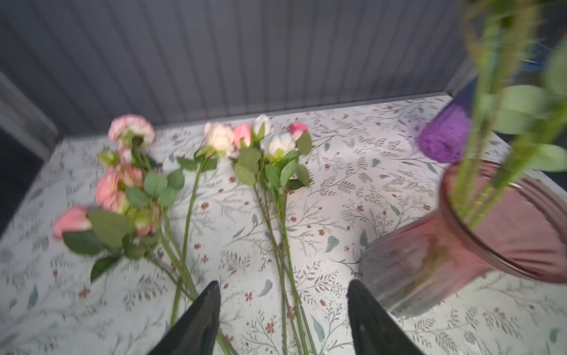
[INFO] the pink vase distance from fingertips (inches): 7.3
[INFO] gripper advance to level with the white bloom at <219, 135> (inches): 14.5
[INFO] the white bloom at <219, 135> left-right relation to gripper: left
